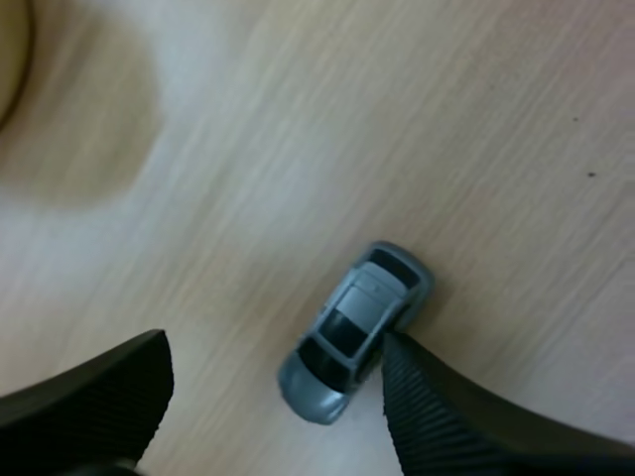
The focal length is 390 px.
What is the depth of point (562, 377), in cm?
11.6
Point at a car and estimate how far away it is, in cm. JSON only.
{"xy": [356, 332], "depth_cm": 11.4}
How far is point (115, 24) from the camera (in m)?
0.174
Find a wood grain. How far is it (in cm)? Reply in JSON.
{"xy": [446, 119], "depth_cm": 12.8}
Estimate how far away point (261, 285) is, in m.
0.148
